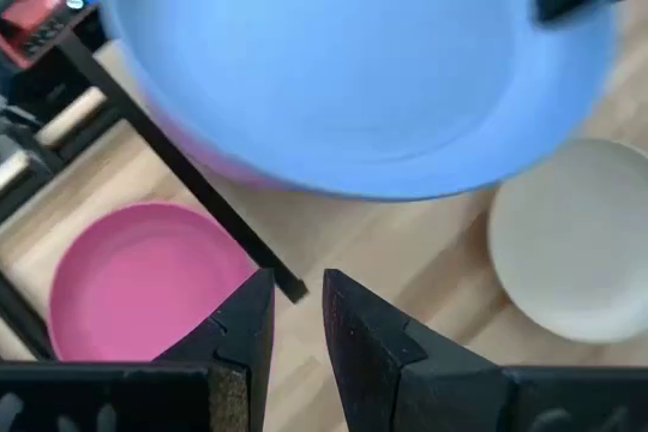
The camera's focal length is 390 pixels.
Lining my fingers up with the pink plate at (154, 265) takes a sideways move of 12.4 centimetres to the left.
Looking through the camera, the pink plate at (154, 265) is about 38.6 centimetres away.
